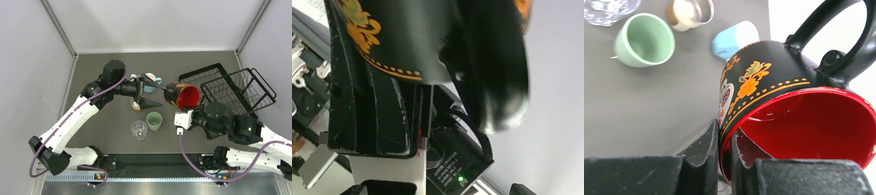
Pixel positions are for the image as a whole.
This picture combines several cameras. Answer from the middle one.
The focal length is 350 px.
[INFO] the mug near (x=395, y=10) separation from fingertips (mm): 74
